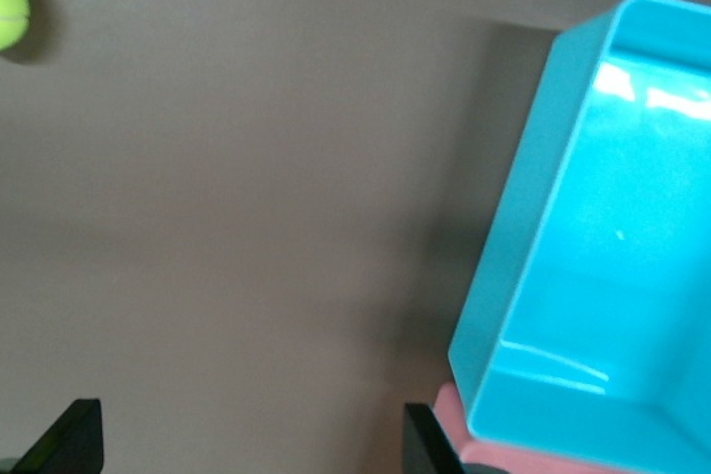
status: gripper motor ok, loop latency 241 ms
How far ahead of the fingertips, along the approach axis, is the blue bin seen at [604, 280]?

0.290 m.

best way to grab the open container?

pinch one side wall at the rim

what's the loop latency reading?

The loop latency is 241 ms.

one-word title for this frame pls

Container

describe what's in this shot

A shiny bright blue open container sits on top of something pink at the right of a grey surface, with a yellow-green ball partly visible in the top left corner and dark gripper fingers at the bottom.

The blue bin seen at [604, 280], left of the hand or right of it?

Right.

